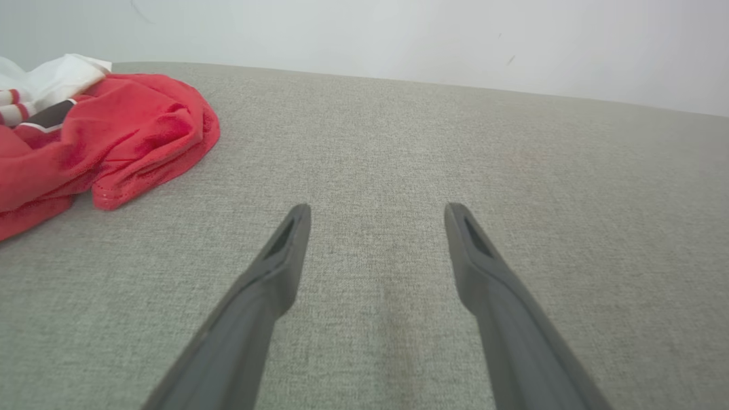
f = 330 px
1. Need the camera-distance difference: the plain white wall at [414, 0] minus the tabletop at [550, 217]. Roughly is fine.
28 centimeters
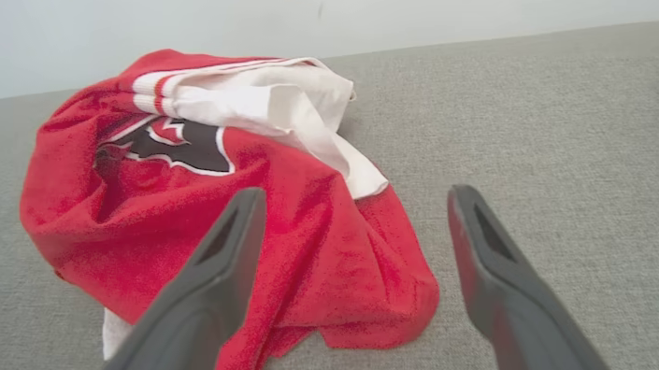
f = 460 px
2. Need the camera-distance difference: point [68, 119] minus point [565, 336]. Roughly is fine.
14 centimeters
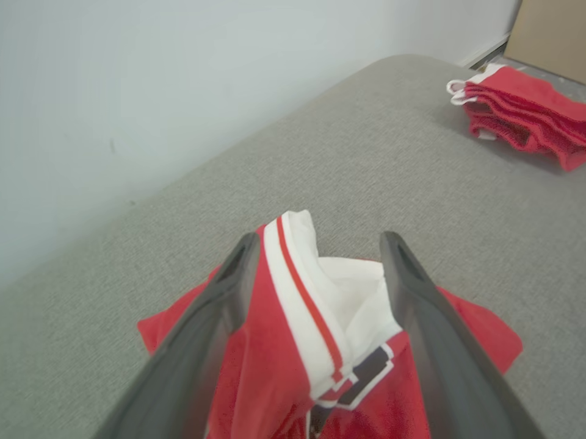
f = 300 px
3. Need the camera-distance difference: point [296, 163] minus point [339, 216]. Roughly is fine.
6 centimeters
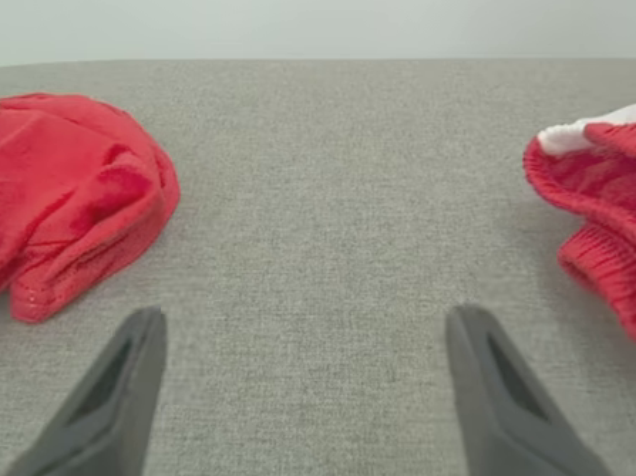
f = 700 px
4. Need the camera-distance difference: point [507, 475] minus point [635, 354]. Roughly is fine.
-14 centimeters
